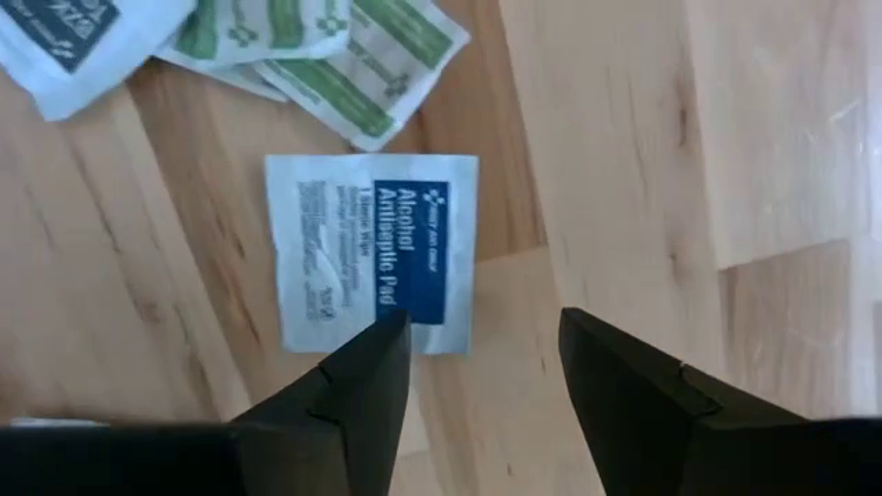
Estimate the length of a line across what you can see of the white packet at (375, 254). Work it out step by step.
Actual size ≈ 4.9 cm
Edge pixels: (277, 254), (473, 254)
Apparent size = 473 − 277 = 196 px
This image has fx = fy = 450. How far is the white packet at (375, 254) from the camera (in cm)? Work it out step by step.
Depth = focal length × actual size ÷ apparent size = 450 × 4.9 ÷ 196 = 11.2 cm
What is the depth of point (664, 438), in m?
0.06
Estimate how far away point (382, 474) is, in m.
0.08
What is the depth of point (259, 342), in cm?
11.7
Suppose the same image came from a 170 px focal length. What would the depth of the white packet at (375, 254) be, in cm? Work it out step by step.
Depth = focal length × actual size ÷ apparent size = 170 × 4.9 ÷ 196 = 4.3 cm
